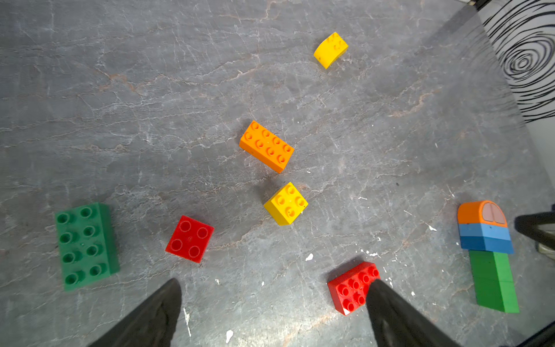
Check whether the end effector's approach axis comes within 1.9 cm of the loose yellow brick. no
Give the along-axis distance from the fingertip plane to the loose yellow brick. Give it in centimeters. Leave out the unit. 11.1
